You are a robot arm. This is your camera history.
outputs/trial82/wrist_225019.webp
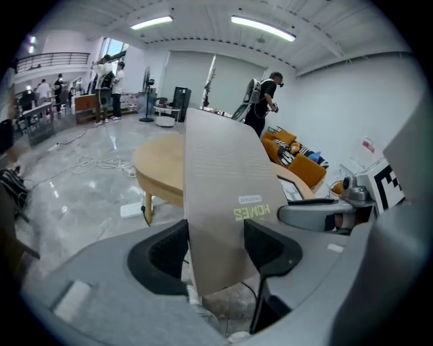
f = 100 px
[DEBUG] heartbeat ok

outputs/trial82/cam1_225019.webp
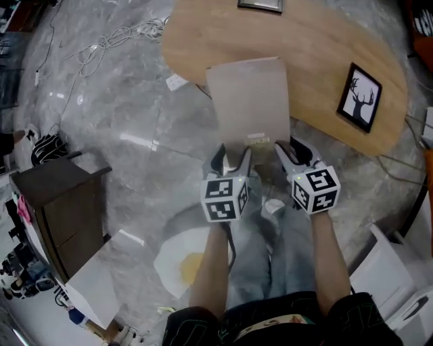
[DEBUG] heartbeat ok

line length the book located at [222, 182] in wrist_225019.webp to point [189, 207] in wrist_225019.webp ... 4 cm
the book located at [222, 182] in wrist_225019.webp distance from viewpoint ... 11 cm
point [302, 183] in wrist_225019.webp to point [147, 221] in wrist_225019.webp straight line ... 101 cm
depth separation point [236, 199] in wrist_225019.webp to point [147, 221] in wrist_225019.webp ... 41 cm
